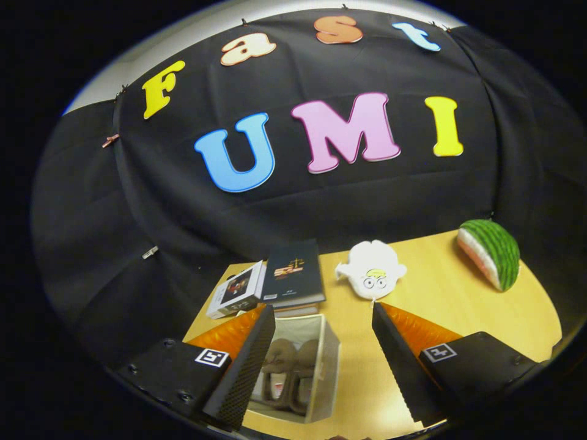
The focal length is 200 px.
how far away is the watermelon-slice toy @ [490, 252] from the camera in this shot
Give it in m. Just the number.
0.328

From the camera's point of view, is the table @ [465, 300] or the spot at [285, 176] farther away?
spot at [285, 176]

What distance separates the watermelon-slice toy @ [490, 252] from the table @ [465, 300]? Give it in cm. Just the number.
16.5

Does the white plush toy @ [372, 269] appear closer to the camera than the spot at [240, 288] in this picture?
Yes.

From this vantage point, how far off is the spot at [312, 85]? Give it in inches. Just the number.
23.7

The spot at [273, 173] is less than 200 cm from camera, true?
Yes.

